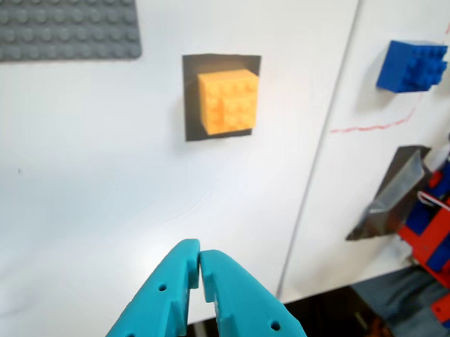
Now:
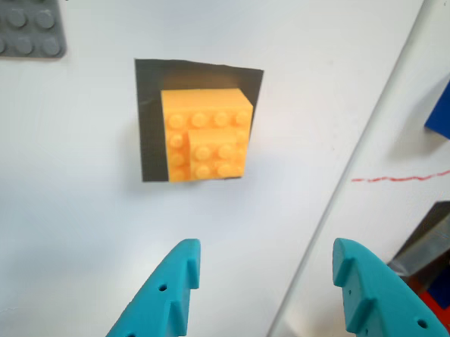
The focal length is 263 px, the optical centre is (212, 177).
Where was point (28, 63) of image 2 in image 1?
[119, 62]
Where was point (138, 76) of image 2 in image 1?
[184, 66]
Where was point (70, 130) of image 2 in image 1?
[141, 106]
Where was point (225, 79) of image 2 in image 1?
[238, 63]
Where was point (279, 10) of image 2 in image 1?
[268, 15]
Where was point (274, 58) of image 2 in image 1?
[268, 46]
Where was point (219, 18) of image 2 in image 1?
[232, 24]
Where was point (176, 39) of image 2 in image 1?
[207, 39]
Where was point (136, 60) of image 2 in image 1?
[183, 56]
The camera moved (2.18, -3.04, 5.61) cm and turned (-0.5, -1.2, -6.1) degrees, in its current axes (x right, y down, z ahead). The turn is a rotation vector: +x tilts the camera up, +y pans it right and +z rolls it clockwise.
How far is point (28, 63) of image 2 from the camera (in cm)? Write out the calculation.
In image 1: (119, 62)
Lens distortion: small
With the camera's turn undone = (119, 62) rotated by (0.5, 1.2, 6.1) degrees = (138, 51)
Parallax in x = 138 - 28 = 110 px
Pixels from centre = 138 - 212 = -74 px
Depth = (focal length * move right - pixels from centre * move ahead) / parallax = (263 * 2.18 - (-74) * 5.61) / 110 = (573.34 - (-415.14)) / 110 = 988.48 / 110 = 9.0 cm
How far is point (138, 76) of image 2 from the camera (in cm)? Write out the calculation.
In image 1: (184, 66)
Lens distortion: small
With the camera's turn undone = (184, 66) rotated by (0.5, 1.2, 6.1) degrees = (202, 61)
Parallax in x = 202 - 138 = 64 px
Pixels from centre = 202 - 212 = -10 px
Depth = (focal length * move right - pixels from centre * move ahead) / parallax = (263 * 2.18 - (-10) * 5.61) / 64 = (573.34 - (-56.1)) / 64 = 629.44 / 64 = 9.8 cm
